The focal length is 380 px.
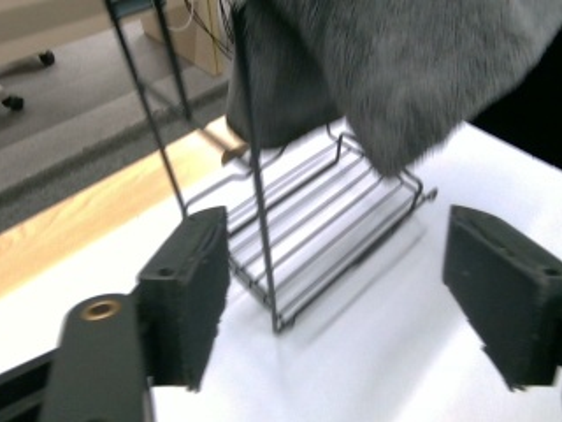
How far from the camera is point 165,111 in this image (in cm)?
153.1

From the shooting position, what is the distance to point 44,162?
134.2cm

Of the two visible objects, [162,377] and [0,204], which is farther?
[0,204]

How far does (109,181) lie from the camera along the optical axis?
1.513ft

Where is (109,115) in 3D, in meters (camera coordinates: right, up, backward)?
(-0.667, 0.374, -1.512)

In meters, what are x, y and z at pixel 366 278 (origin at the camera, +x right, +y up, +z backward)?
(0.081, -0.064, -0.357)

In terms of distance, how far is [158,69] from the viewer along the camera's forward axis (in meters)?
1.725

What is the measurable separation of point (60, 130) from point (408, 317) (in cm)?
150.8

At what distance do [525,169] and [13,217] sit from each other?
134.2cm

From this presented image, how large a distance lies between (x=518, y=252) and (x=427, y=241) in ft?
1.071

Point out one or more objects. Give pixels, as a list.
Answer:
- grey towel (399, 72)
- wire rack (311, 218)

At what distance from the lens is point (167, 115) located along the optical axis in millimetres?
1519

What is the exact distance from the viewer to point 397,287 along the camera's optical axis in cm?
35.0

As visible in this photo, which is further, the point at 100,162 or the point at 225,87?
the point at 225,87

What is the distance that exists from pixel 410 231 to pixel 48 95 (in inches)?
66.57

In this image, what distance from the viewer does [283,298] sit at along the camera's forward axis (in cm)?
34.5

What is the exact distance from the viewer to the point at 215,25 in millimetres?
1545
